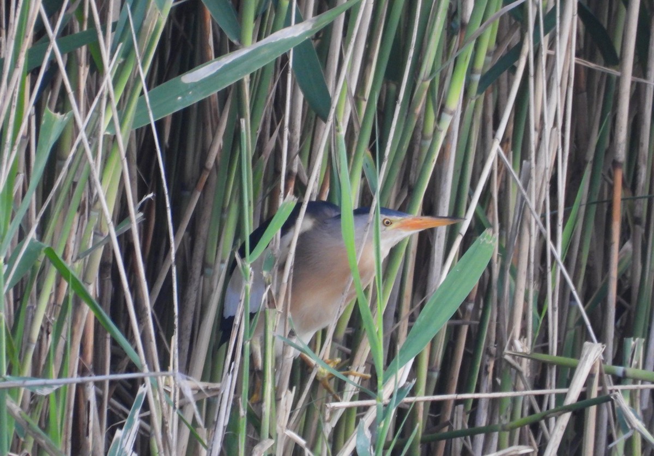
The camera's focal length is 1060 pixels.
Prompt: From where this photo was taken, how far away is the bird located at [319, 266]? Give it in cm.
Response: 77.7cm.

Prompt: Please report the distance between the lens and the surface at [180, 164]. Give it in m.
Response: 0.731m.

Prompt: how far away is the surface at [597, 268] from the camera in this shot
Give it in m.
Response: 0.754m.

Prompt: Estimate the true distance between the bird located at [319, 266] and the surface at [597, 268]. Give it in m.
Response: 0.199m.

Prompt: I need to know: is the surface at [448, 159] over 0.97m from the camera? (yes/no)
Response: No.

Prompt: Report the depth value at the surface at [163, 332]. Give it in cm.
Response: 74.0cm.

